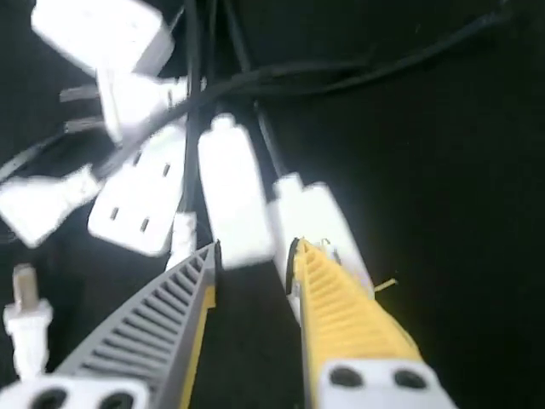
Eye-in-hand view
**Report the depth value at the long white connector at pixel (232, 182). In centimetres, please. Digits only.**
15

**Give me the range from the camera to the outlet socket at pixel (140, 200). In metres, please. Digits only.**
0.15

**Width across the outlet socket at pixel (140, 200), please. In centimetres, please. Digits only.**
3

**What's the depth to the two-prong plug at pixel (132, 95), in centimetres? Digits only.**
15

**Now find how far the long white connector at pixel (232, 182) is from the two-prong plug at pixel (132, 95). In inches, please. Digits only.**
2

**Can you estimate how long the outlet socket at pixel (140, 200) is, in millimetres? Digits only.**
47

